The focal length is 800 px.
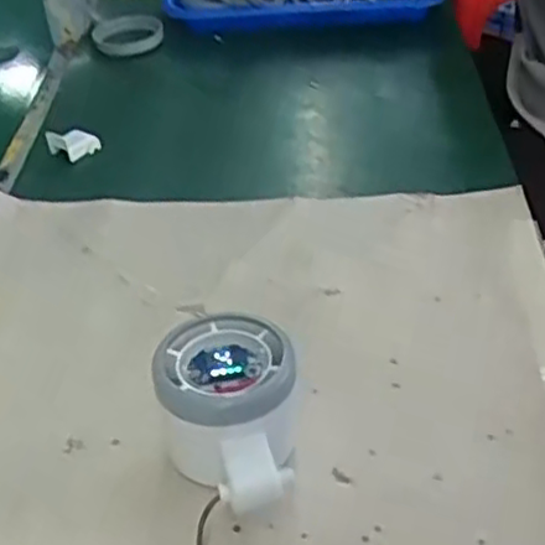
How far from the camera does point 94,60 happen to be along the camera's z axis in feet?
2.290

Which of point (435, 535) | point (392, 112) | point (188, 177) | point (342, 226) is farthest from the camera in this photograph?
point (188, 177)

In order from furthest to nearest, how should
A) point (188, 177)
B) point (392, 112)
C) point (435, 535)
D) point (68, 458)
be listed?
point (188, 177), point (392, 112), point (68, 458), point (435, 535)

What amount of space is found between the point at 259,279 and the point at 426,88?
27.9 centimetres

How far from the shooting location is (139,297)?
0.447m

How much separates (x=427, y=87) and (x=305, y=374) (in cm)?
33.7

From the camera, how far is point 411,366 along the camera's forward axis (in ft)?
1.299

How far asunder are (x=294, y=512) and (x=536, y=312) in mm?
182

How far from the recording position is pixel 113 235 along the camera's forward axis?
1.578 ft

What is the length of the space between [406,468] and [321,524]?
48 mm

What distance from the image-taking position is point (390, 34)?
0.698m

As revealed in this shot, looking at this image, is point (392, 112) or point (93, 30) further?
point (93, 30)

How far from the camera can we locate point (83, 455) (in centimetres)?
36.5

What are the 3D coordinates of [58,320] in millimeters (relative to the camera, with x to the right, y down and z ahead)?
(-116, 26, 439)

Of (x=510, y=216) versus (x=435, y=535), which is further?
(x=510, y=216)

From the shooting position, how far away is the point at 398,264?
465 millimetres

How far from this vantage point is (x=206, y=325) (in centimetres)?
35.2

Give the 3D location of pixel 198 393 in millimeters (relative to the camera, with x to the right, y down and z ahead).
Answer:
(-29, 47, 316)

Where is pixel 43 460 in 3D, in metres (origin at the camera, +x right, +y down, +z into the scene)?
(-0.103, 0.084, 0.365)

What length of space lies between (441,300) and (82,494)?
21.0 centimetres

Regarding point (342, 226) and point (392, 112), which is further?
point (392, 112)

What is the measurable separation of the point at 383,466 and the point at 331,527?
1.53 inches

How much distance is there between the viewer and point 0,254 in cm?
47.1
